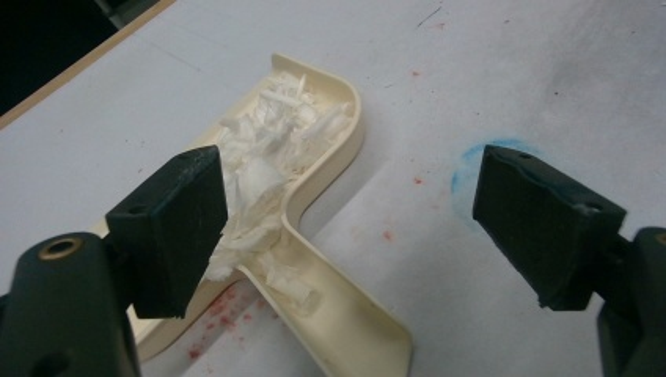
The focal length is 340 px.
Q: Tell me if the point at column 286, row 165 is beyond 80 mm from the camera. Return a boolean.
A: True
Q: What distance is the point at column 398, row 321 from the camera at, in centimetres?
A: ~11.9 cm.
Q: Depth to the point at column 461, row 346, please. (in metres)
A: ~0.112 m.
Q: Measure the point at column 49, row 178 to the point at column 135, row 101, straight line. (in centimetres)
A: ~8.3 cm.
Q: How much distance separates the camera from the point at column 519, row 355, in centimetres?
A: ~10.6 cm.
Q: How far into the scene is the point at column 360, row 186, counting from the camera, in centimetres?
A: ~16.0 cm.
